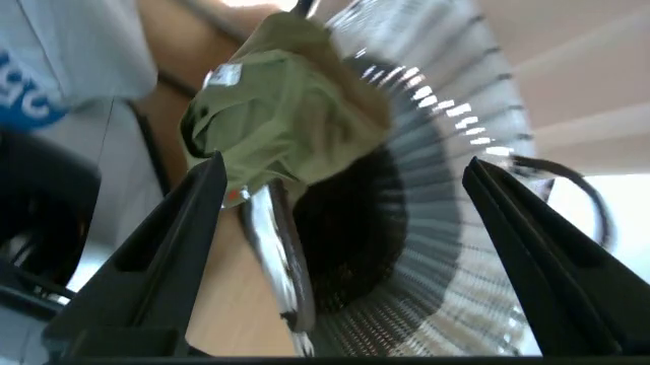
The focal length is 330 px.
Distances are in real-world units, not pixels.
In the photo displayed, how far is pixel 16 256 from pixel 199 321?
348 mm

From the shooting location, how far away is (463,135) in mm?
460

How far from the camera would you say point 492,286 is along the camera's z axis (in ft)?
1.37

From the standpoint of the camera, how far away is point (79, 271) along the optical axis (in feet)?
1.44

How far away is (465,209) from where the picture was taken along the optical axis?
0.49 metres

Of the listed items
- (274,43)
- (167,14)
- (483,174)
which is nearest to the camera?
(483,174)

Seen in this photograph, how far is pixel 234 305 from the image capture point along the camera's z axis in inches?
27.29

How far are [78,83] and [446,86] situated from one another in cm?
46.7

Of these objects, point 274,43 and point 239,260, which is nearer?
point 274,43

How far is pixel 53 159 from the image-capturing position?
1.380 ft

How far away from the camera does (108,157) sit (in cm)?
44.9

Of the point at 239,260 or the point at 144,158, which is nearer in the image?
the point at 144,158

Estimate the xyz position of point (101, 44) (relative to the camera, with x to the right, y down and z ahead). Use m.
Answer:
(-0.260, -0.164, 0.380)

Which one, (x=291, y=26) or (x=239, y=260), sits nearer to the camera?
(x=291, y=26)

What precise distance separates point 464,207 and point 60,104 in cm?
56.3

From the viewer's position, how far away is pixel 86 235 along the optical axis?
44.0 centimetres

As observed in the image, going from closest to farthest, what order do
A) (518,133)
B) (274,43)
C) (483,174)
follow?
(483,174), (274,43), (518,133)

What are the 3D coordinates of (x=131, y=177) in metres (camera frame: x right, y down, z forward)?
(-0.272, -0.009, 0.464)

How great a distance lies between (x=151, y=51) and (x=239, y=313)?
22.03 inches

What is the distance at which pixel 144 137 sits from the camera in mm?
477

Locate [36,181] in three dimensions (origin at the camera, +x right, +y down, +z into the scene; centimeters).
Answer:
(-36.6, -0.3, 41.4)

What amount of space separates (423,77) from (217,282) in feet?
1.80

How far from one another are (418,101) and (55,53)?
452 mm
